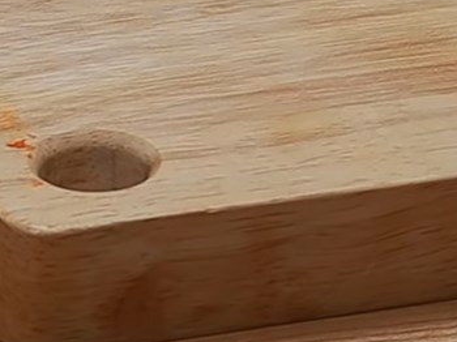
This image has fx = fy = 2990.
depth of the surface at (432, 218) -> ~72.8 centimeters
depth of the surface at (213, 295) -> ~72.1 centimeters
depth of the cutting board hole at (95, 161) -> ~73.1 centimeters
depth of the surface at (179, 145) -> ~72.9 centimeters
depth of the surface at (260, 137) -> ~73.3 centimeters
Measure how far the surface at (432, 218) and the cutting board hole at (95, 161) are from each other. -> ~8.4 centimeters
